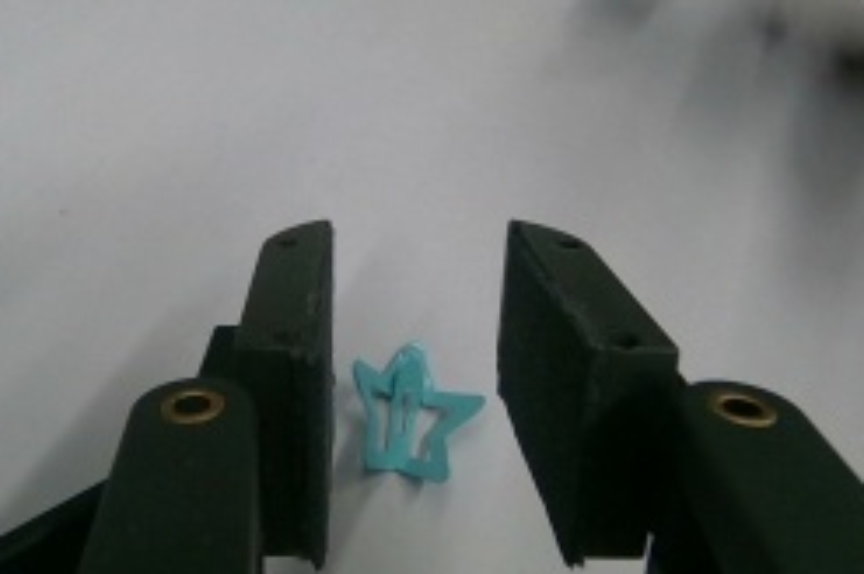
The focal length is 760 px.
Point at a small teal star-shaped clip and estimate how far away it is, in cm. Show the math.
Position in the image: (411, 418)
Edge pixels: (419, 344), (419, 481)
Size in the image = 481 - 344 = 137 px
Real size: about 2.6 cm
Distance from the camera = focal length * real size / size in the image = 760 * 2.6 / 137 = 14.4 cm
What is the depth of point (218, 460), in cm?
6.2
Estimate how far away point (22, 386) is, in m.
0.130
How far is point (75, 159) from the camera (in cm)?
16.4
